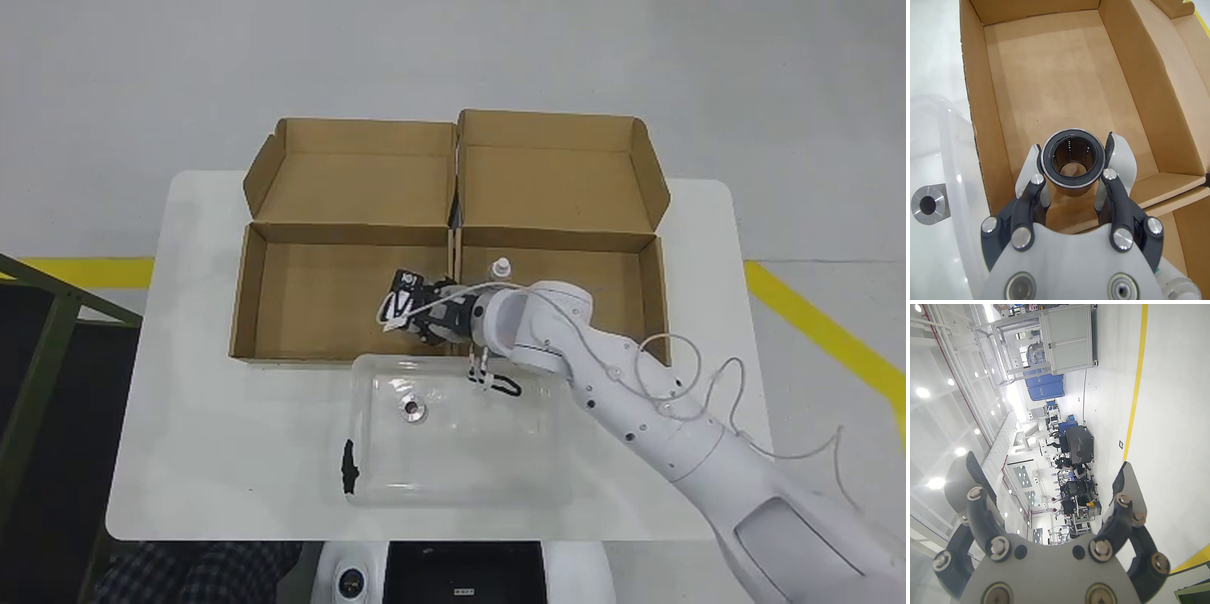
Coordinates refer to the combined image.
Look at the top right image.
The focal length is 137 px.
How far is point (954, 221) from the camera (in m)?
0.082
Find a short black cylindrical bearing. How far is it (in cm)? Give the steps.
Position in the image: (1071, 180)
Edge pixels: (1050, 137), (1095, 181)
Span in pixels = √((1095 - 1050)² + (181 - 137)²) = 63 px
Actual span ≈ 4.9 cm
Depth = focal length × actual span / span in pixels = 137 × 4.9 / 63 = 10.7 cm
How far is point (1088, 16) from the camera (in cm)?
23.2
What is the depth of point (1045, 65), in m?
0.210
